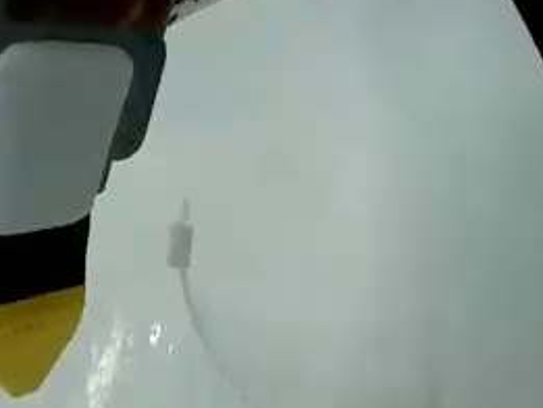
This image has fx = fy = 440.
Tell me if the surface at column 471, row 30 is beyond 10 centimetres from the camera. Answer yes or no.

Yes

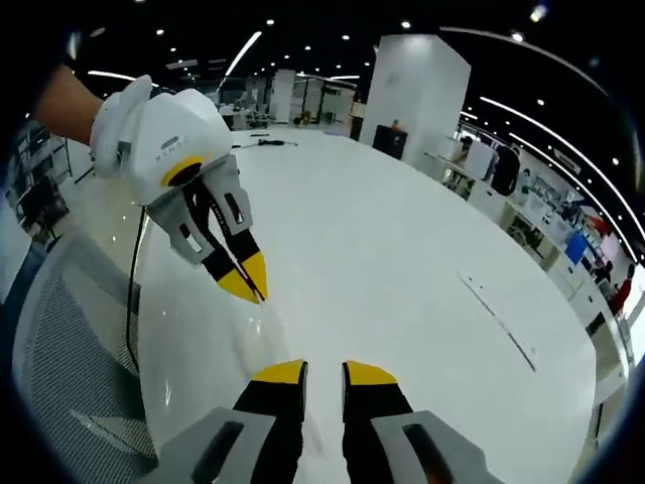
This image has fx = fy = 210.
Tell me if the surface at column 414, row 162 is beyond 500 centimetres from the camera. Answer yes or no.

No

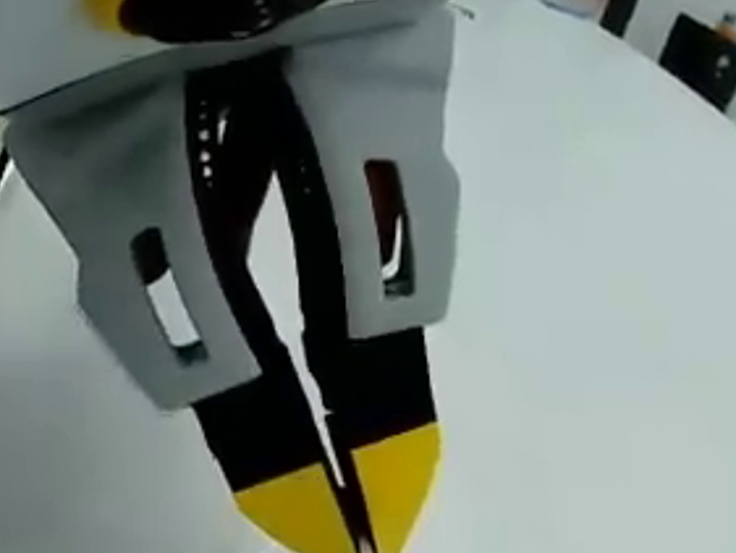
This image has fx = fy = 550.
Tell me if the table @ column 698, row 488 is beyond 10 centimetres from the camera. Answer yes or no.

Yes

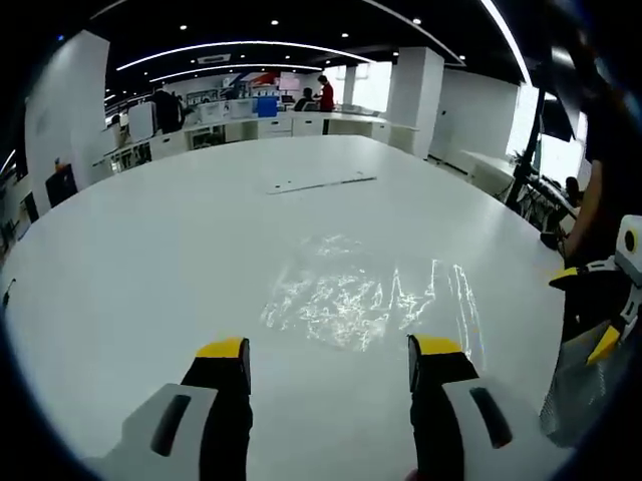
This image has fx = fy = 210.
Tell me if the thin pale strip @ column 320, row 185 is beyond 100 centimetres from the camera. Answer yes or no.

No

